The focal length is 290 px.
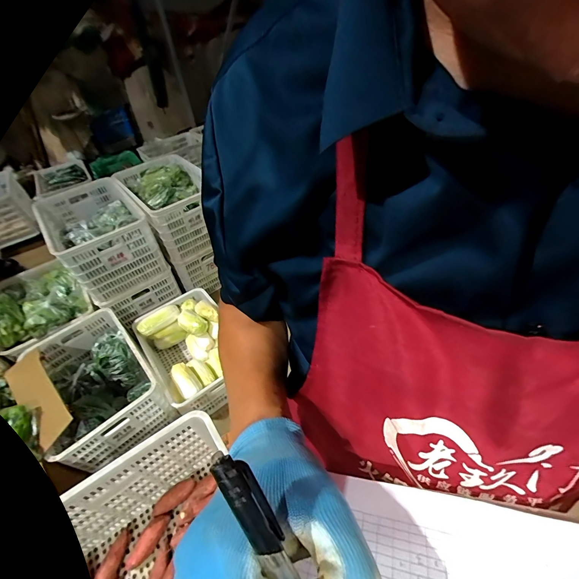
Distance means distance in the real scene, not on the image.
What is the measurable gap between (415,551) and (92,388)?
154.0cm

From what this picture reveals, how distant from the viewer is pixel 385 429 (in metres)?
0.24

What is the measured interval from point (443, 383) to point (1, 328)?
70.07 inches

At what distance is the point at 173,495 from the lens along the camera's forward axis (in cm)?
93.2

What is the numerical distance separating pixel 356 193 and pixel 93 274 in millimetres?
1521

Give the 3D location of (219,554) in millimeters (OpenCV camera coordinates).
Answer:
(-32, 122, 133)

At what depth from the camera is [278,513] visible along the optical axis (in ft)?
0.50

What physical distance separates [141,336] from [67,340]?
1.070 feet

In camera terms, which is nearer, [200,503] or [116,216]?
[200,503]

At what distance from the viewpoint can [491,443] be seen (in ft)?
0.60

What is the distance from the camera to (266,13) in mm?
195

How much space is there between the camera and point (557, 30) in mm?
80

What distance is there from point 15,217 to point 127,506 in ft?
7.45

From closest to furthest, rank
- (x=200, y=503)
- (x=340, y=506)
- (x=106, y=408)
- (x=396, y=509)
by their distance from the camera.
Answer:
1. (x=340, y=506)
2. (x=396, y=509)
3. (x=200, y=503)
4. (x=106, y=408)

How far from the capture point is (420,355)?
0.19m

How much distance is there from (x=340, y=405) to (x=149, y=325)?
57.01 inches

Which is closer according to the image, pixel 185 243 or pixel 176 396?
pixel 176 396

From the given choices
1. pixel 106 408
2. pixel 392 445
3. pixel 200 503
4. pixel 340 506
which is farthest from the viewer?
pixel 106 408

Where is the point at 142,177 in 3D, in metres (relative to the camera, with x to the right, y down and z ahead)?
(-0.871, -0.659, 1.715)

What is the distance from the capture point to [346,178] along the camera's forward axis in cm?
17.5

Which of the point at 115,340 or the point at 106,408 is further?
the point at 115,340

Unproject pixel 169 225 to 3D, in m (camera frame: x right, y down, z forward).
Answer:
(-0.607, -0.326, 1.468)

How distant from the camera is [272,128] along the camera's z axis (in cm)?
19.3
